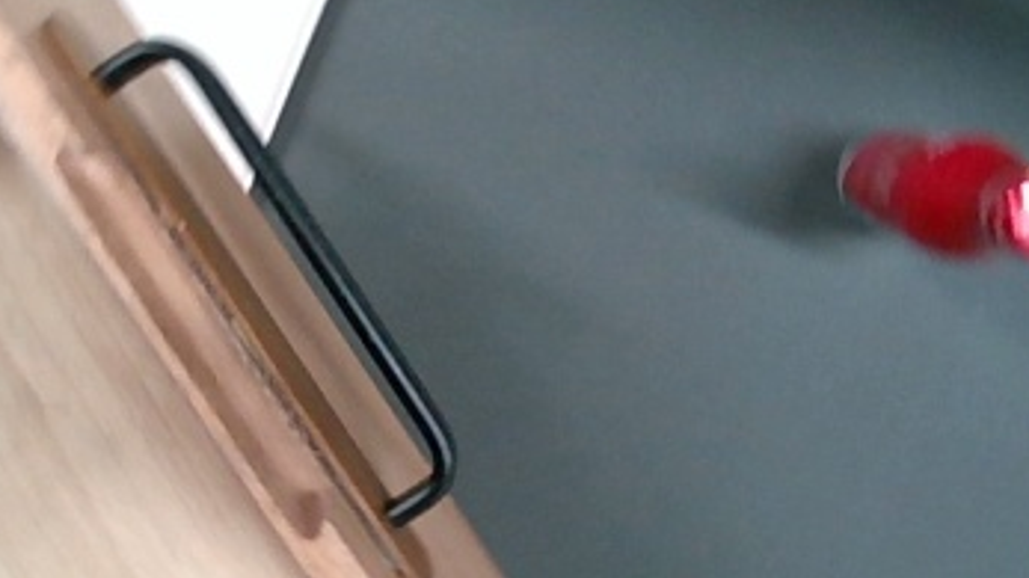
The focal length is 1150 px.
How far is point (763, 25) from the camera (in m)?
0.567
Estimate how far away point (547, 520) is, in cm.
61.9
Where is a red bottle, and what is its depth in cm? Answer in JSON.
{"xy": [962, 194], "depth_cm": 43.1}
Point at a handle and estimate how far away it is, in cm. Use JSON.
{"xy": [131, 60], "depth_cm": 34.2}
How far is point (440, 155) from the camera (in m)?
0.594
